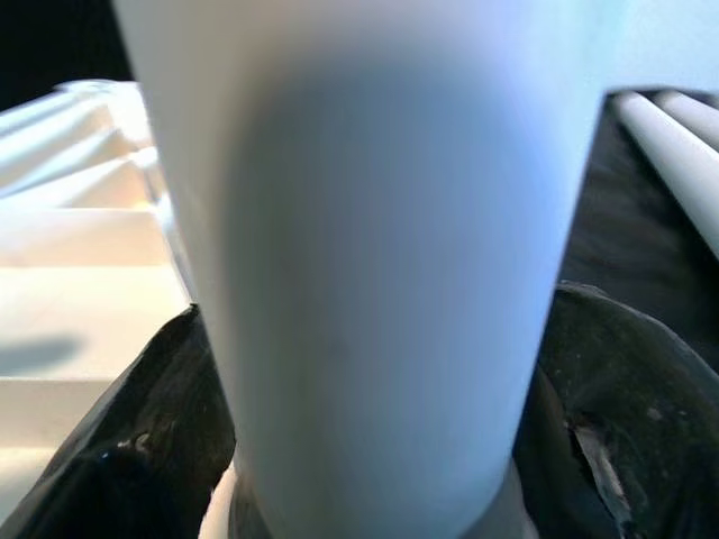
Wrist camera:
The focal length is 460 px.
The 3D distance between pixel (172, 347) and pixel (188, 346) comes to 0.3cm.
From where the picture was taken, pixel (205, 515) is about 7.6cm away.
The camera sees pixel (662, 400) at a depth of 6.1cm.
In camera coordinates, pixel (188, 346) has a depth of 6.8cm.
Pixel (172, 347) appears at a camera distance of 6.9cm.
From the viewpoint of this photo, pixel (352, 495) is 6.2cm away.
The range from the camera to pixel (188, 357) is 6.8cm.
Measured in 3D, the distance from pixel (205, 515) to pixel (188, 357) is 3.0cm.
